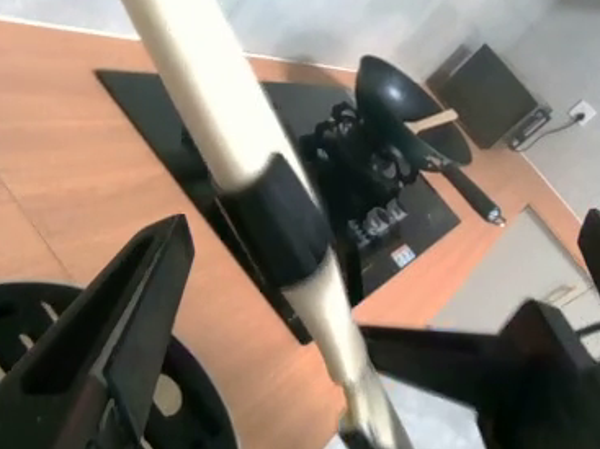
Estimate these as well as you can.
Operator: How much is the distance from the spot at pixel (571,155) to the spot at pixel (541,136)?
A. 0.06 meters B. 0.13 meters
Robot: B. 0.13 meters
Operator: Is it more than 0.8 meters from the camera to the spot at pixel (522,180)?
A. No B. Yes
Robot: B. Yes
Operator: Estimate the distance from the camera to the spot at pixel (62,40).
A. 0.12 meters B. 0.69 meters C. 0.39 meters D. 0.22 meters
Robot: B. 0.69 meters
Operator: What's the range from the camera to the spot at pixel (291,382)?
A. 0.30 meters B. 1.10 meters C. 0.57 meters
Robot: C. 0.57 meters
